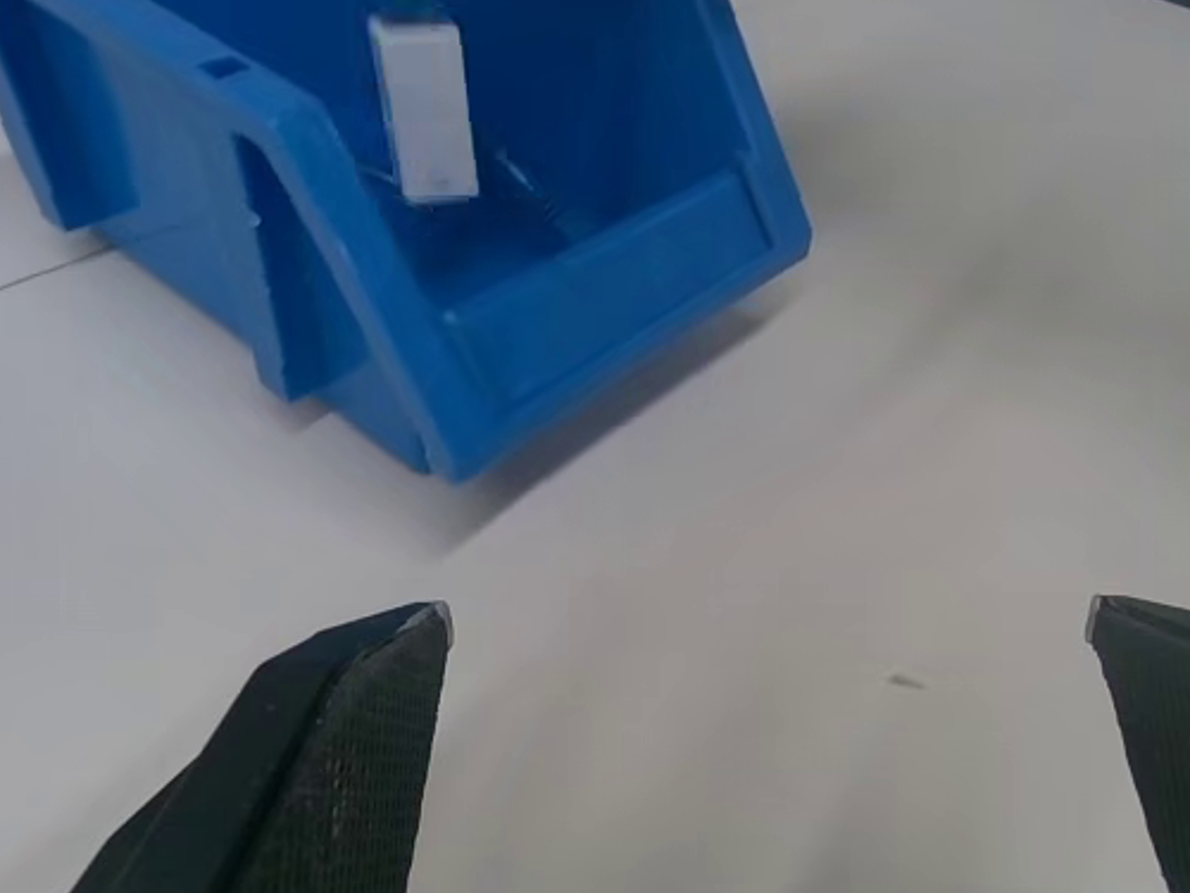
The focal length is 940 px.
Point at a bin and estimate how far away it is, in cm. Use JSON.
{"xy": [577, 255], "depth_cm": 20.2}
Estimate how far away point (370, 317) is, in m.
0.170
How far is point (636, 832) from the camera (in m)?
0.162
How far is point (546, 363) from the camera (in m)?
0.195
